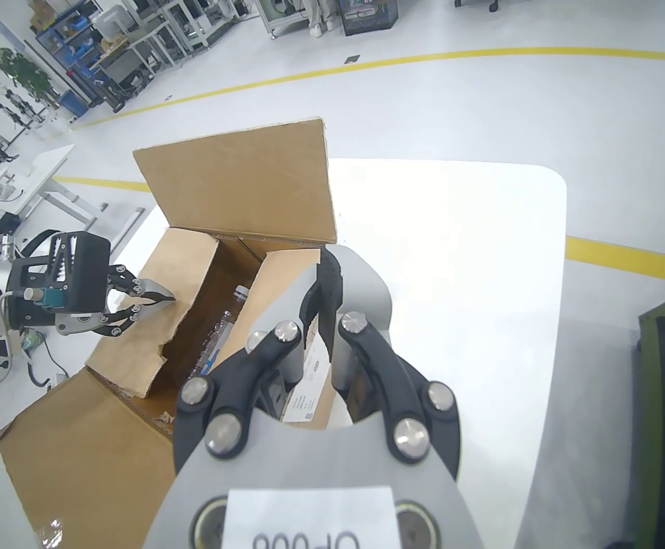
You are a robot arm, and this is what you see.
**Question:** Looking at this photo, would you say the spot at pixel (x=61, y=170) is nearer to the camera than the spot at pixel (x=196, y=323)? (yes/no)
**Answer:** No

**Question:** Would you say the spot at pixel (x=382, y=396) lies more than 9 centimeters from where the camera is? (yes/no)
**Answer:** No

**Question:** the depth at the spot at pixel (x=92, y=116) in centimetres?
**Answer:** 426.7 centimeters

